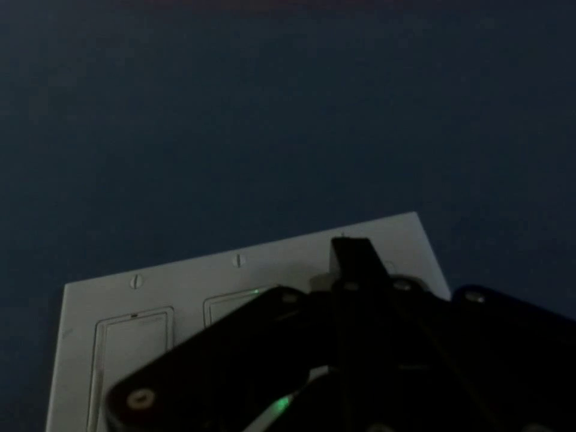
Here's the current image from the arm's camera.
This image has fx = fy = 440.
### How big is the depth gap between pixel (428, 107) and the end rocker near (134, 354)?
The gap is 5.8 cm.

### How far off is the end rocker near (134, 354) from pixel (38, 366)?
Roughly 4.6 cm.

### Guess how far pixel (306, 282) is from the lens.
Roughly 18.7 cm from the viewpoint.

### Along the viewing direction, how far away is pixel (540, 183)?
Roughly 20.3 cm.

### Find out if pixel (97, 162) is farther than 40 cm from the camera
No

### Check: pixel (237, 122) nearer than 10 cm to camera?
No

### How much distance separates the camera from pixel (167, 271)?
I'd estimate 19.7 cm.

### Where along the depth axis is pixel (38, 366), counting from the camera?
About 18.5 cm.

